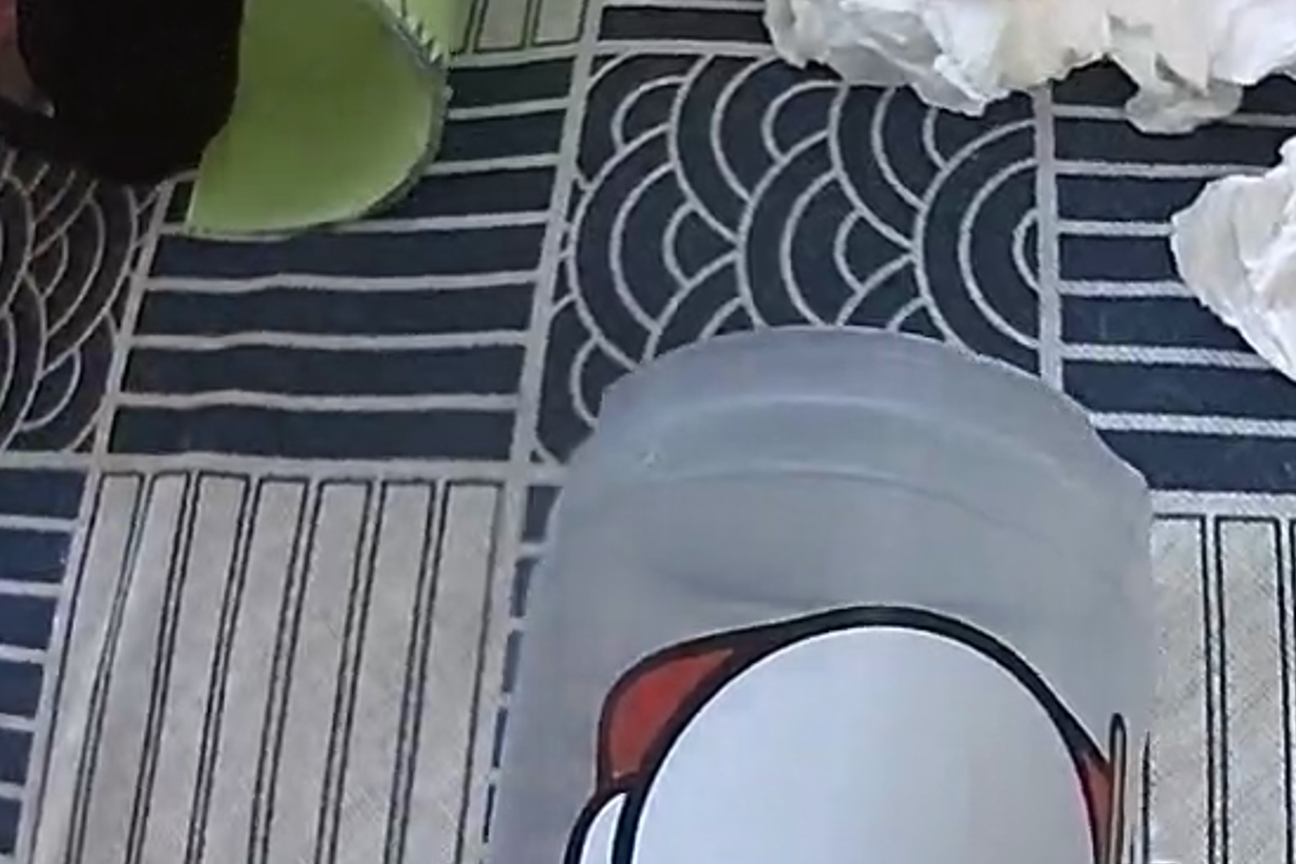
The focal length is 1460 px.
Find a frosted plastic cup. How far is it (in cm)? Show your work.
Pixel: (822, 728)
Endpoints: (506, 739), (1125, 831)
Span in the image = √((1125 − 506)² + (831 − 739)²) = 626 px
Real span ≈ 4.7 cm
Distance = focal length × real span / span in the image = 1460 × 4.7 / 626 = 11.0 cm
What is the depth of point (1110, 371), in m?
0.196
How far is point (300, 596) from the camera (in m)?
0.200
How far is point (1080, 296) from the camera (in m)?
0.202
